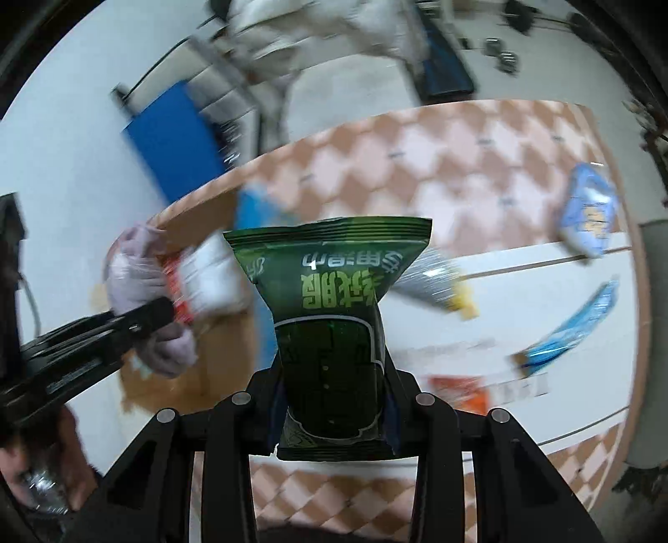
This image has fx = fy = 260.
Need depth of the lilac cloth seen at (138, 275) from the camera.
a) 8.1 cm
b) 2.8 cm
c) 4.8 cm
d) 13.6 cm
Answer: d) 13.6 cm
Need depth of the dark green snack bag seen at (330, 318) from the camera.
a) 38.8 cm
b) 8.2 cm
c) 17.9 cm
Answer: b) 8.2 cm
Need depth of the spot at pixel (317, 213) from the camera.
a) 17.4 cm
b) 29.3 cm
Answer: b) 29.3 cm
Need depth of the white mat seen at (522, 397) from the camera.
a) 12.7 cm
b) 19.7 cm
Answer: b) 19.7 cm
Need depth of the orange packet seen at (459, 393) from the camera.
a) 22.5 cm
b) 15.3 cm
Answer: a) 22.5 cm
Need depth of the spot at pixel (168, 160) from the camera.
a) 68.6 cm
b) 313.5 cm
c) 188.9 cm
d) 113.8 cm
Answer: a) 68.6 cm
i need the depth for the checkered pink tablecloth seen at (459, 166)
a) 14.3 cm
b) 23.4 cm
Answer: b) 23.4 cm
